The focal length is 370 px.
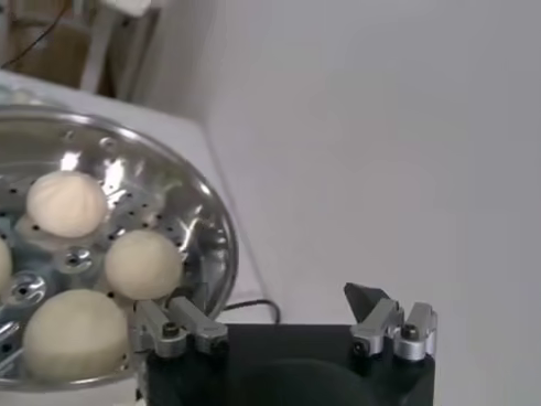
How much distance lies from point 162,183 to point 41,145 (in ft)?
0.457

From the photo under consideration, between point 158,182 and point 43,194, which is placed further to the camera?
point 158,182

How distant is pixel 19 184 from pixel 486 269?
491 mm

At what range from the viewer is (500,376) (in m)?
0.347

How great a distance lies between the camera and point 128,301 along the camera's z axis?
13.64 inches

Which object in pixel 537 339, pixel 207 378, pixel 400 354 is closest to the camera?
pixel 207 378

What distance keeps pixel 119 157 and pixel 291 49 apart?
390mm

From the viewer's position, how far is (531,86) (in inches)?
13.63

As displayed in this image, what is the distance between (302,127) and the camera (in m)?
0.624

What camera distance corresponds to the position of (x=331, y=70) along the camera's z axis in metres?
0.576

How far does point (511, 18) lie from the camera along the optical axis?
365mm

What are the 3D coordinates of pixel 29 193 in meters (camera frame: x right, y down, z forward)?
(-0.240, -0.009, 0.354)

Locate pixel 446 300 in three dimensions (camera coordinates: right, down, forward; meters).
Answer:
(0.190, 0.105, 0.396)

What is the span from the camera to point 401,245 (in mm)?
447

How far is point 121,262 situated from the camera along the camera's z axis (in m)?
0.346

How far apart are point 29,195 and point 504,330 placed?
0.478 meters

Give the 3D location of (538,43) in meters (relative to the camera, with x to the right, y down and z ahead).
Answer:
(0.248, -0.147, 0.345)

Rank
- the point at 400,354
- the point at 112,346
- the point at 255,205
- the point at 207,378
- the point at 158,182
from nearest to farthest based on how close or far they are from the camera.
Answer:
the point at 207,378 < the point at 400,354 < the point at 112,346 < the point at 158,182 < the point at 255,205

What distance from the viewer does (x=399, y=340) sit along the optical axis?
0.152m

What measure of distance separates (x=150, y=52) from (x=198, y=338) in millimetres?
1485

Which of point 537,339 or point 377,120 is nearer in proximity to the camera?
point 537,339

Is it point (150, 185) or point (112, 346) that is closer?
point (112, 346)

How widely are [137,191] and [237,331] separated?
1.118 ft
